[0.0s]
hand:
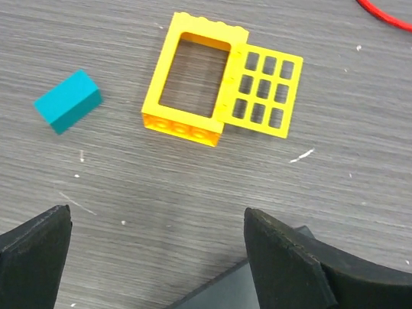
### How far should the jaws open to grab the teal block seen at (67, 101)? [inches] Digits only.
1.3

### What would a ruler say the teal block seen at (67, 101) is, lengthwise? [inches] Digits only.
2.0

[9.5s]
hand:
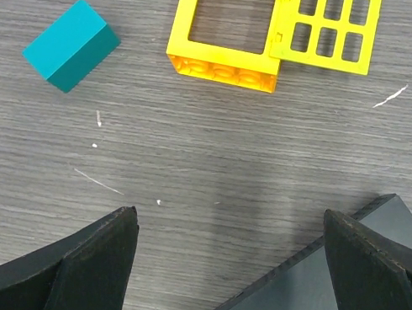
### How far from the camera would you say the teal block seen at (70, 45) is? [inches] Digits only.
8.4

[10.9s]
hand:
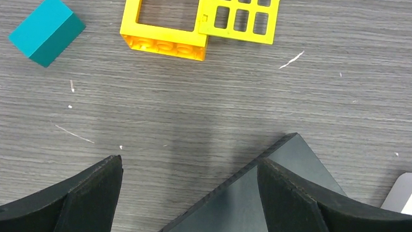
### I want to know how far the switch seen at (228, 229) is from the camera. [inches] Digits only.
7.4

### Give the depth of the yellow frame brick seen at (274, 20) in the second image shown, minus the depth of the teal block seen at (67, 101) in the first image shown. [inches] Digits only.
-2.5

